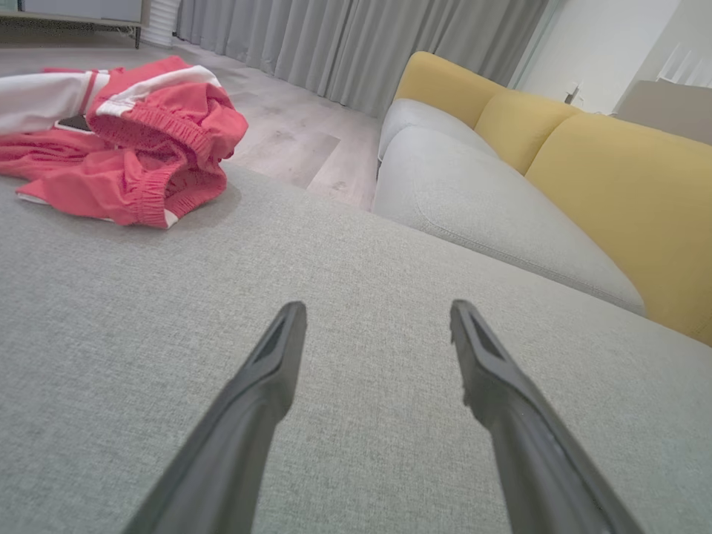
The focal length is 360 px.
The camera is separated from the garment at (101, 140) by 31.5 cm.
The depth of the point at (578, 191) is 117.0 cm.
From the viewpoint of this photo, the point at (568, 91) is 216.2 cm away.
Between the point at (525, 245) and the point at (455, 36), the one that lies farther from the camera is the point at (455, 36).
